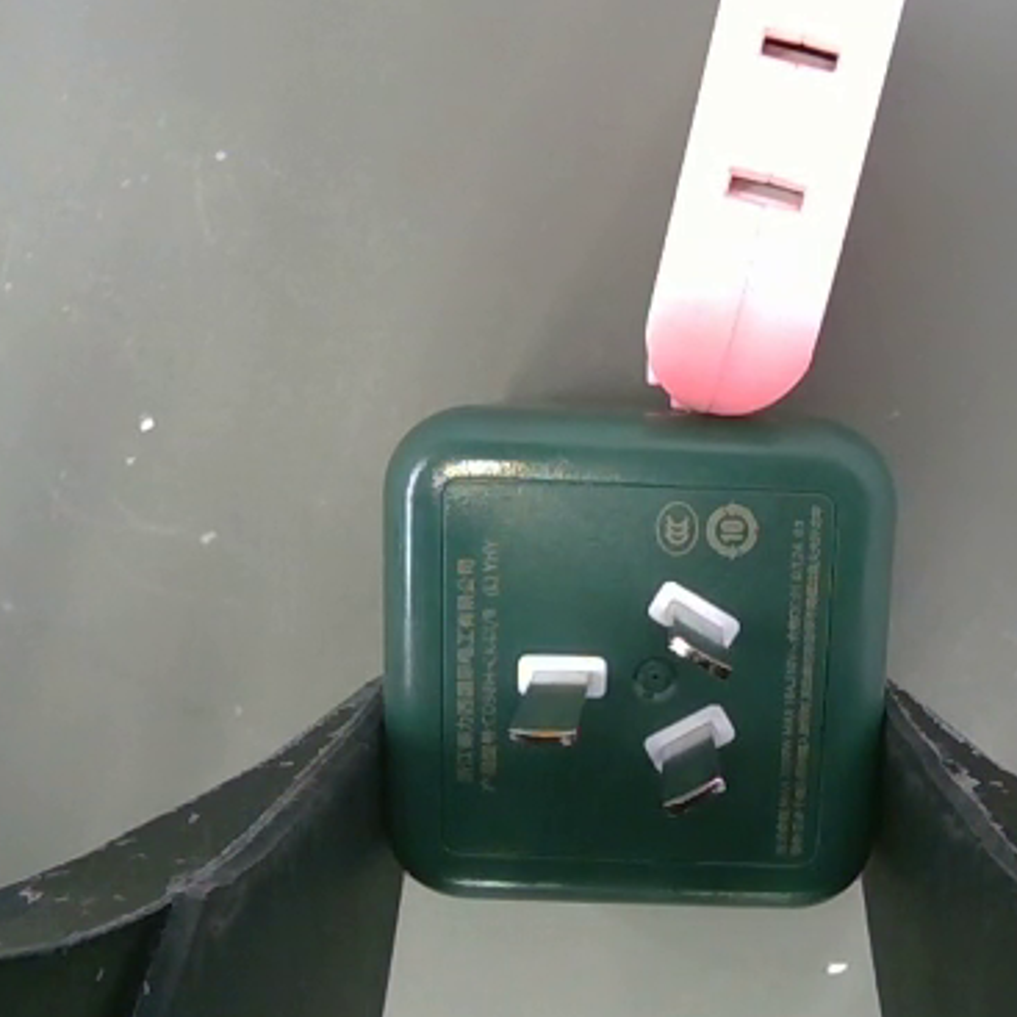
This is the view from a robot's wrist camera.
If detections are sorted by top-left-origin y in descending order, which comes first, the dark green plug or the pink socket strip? the dark green plug
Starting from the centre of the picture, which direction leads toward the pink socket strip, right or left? right
